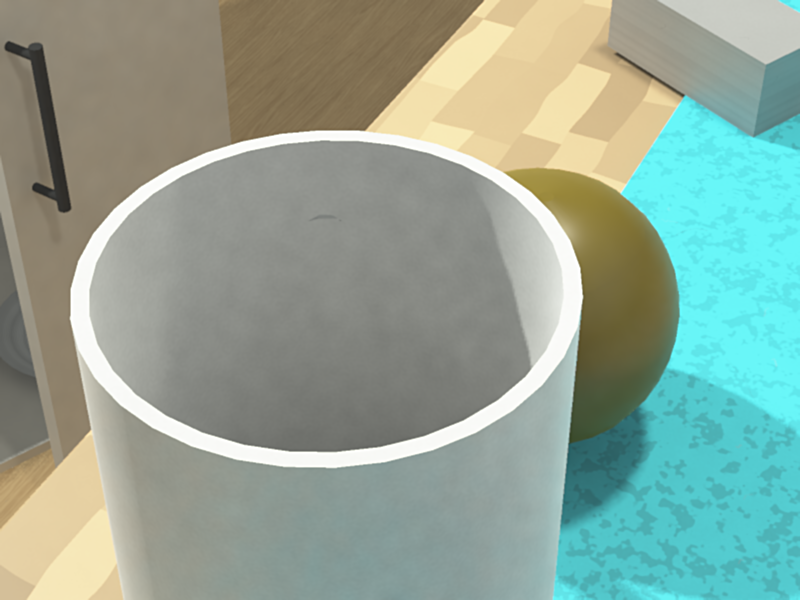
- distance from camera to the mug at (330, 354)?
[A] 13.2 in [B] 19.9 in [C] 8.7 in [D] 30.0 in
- [A]
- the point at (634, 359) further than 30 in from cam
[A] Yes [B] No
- [B]
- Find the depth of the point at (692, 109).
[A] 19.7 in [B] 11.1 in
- [A]
